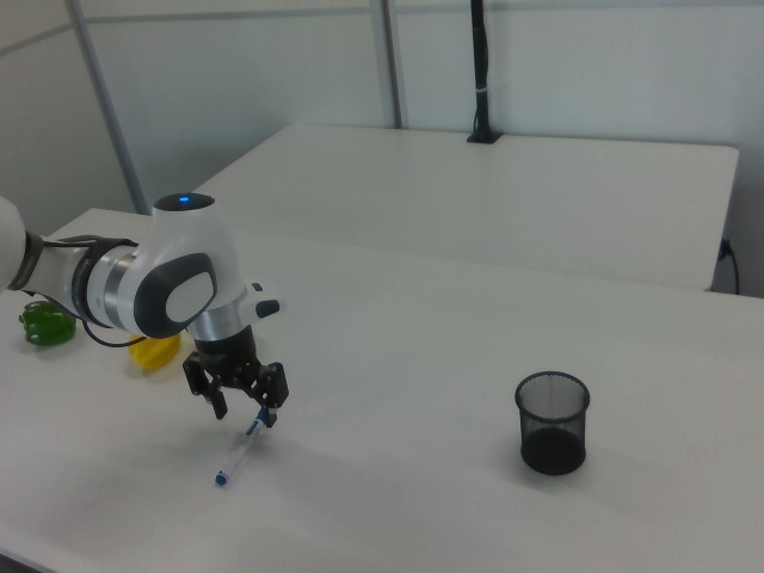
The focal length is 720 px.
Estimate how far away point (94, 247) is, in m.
0.832
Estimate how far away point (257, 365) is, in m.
0.972
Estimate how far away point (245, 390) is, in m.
0.979
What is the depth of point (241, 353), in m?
0.941
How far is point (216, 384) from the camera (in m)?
0.991
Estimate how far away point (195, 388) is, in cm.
101.8
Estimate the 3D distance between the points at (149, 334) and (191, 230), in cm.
12.5
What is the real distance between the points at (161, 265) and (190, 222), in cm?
6.1
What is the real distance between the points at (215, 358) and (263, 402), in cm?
10.2
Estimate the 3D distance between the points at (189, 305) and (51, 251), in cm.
15.7
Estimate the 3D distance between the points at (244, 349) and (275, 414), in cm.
12.3
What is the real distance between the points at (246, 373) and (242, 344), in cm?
5.0
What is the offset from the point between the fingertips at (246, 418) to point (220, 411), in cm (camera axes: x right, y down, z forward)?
-3.8, -1.0, 0.2
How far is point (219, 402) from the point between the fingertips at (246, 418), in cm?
4.5
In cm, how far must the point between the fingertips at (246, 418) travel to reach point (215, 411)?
4.5
